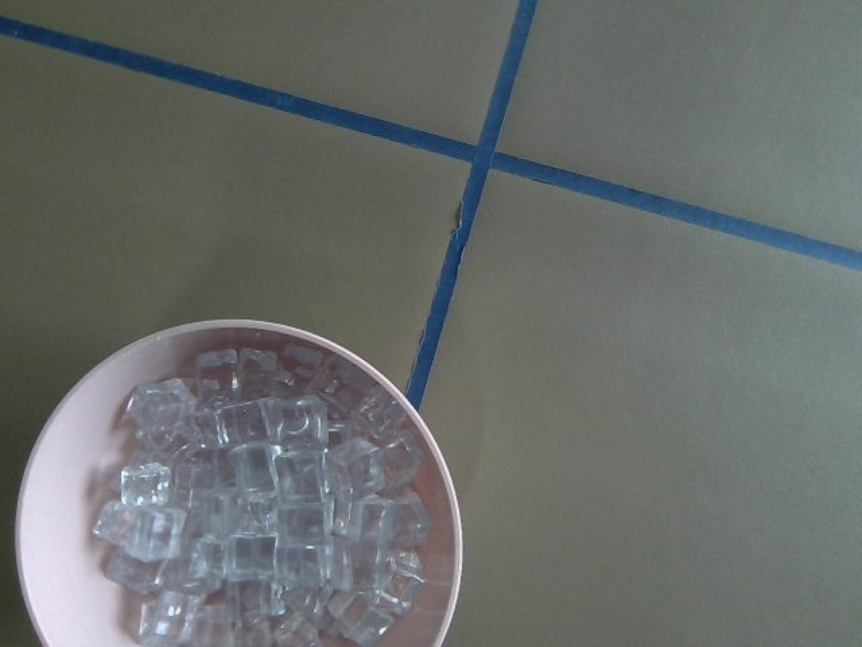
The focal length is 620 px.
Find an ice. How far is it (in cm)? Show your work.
Location: (144, 485)
Edge pixels: (121, 483), (169, 483)
Apparent size = 169 - 121 = 48 px
Actual size ≈ 2.3 cm
Depth = focal length × actual size / apparent size = 620 × 2.3 / 48 = 29.7 cm
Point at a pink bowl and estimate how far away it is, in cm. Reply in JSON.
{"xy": [78, 609], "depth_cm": 30.2}
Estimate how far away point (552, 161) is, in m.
0.361
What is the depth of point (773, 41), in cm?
35.3
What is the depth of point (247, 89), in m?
0.366
